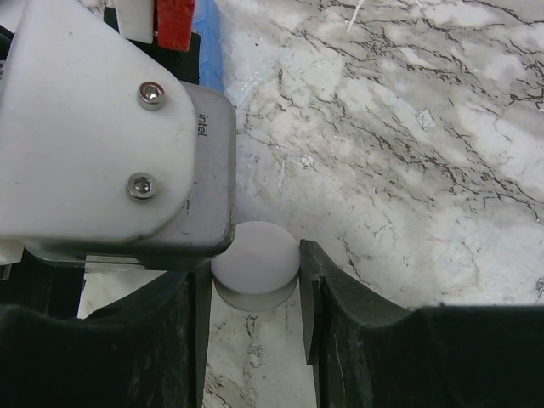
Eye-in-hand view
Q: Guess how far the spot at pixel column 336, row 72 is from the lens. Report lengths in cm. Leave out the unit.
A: 20.0
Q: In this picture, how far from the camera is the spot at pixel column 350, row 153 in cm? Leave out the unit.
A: 19.1
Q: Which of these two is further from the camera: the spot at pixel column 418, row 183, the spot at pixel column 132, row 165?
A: spot at pixel column 418, row 183
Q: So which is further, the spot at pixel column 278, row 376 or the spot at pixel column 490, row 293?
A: spot at pixel column 278, row 376
